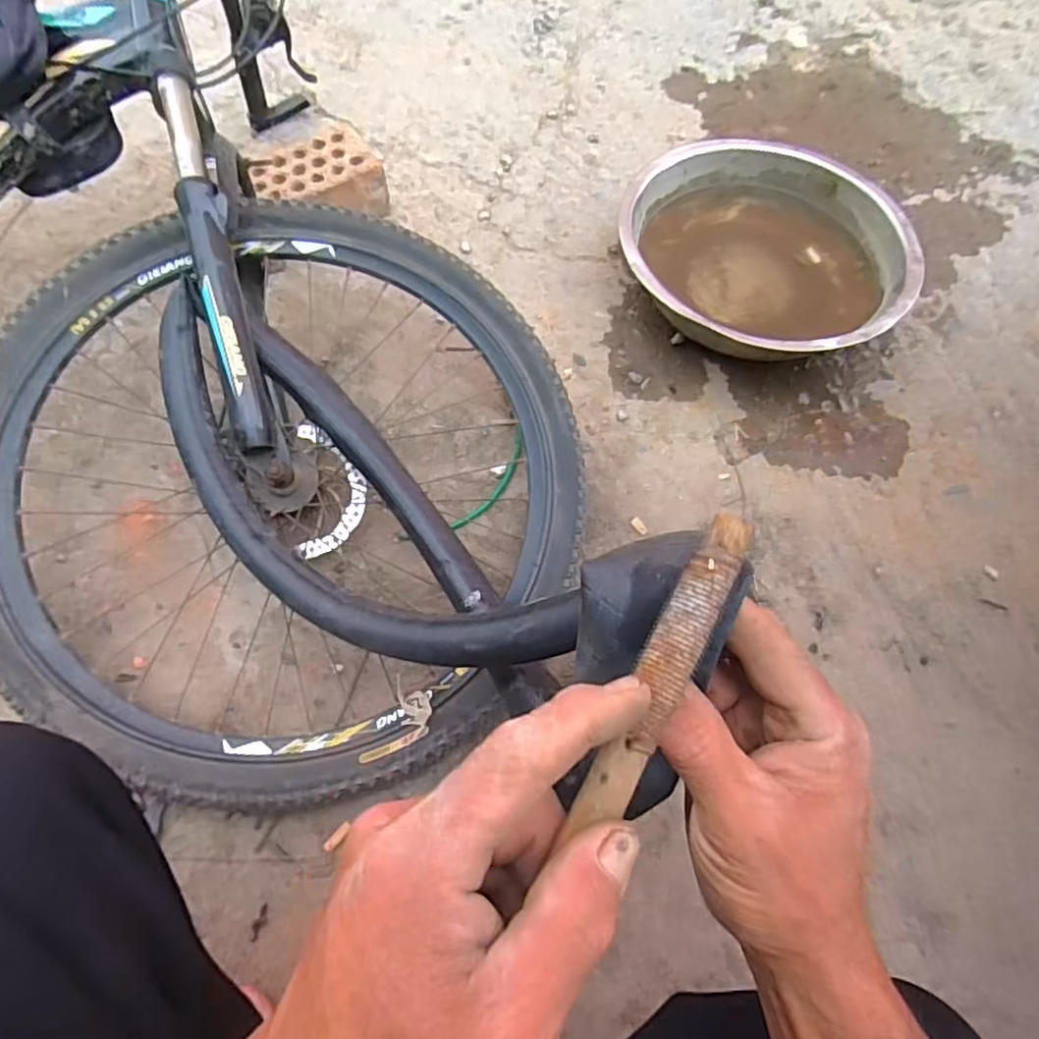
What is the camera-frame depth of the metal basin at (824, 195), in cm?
86.1
